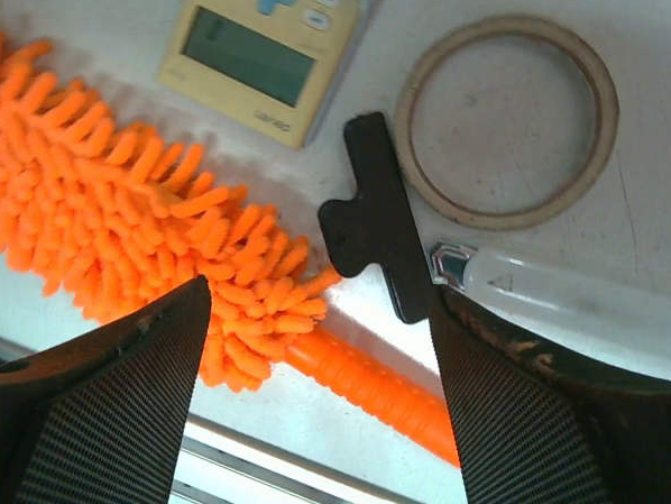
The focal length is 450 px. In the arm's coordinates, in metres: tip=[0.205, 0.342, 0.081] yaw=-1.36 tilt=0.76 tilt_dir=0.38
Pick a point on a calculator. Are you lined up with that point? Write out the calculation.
Calculator: at (266, 35)
Where the gripper would land, going straight down: (341, 261)
Gap right in the picture: about -0.035 m
Gap up in the picture: about 0.100 m
Picture right, in the arm's axes = (cos(yaw), sin(yaw)) = (cos(-1.36), sin(-1.36)) = (0.209, -0.978)
Picture up, in the arm's axes = (-sin(yaw), cos(yaw)) = (0.978, 0.209)
Move = gap right * picture right + gap up * picture up = -0.035 * (0.209, -0.978) + 0.100 * (0.978, 0.209) = (0.090, 0.055) m
New position = tip + move = (0.205, 0.342) + (0.090, 0.055) = (0.295, 0.397) m
Distance to move = sqrt(0.090^2 + 0.055^2) = 0.105 m
Lined up (within 0.02 m)? 0.105 >= 0.02, so no
